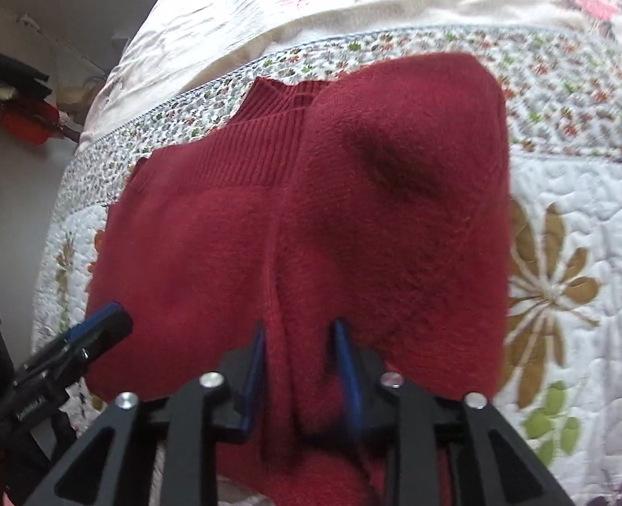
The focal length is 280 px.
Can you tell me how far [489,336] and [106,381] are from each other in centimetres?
30.4

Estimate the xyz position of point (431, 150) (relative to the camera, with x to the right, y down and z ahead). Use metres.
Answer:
(0.054, -0.046, 0.112)

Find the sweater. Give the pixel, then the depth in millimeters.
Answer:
(400,215), 121 millimeters

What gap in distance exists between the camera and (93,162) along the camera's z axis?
397mm

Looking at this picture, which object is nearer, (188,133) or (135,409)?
(135,409)

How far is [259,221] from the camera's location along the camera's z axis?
0.184m

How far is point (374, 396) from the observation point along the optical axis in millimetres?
73

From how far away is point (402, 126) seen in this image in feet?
0.371

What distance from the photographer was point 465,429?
5.7 centimetres

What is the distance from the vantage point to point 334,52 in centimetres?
23.2

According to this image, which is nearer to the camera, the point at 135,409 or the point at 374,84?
the point at 135,409

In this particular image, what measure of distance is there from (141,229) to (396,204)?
0.766 ft

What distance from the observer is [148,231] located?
0.233 meters

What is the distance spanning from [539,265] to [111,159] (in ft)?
1.789

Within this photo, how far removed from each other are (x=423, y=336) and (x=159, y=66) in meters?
0.618

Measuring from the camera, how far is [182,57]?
38.8cm

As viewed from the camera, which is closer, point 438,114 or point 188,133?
point 438,114

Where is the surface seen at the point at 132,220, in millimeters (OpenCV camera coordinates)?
(-183, -35, 248)
